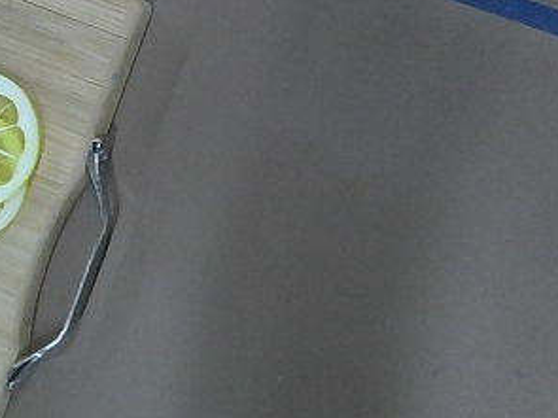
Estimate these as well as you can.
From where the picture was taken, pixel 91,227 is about 0.380 metres away.
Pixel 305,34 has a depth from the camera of 0.362 metres.
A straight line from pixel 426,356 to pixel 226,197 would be 0.105 metres long.
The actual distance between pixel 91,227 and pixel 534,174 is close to 0.186 metres.
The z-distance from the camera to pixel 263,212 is 0.369 metres.
